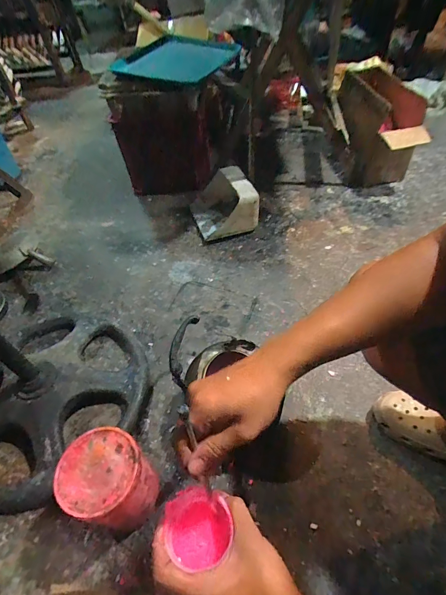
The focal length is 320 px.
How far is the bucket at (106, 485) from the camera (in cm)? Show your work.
Edge pixels: (52, 482), (159, 481)
Actual size ≈ 19.4 cm
Apparent size = sqrt((159 - 52)^2 + (482 - 481)^2) = 107 px
Distance = focal length * actual size / apparent size = 320 * 19.4 / 107 = 58.0 cm
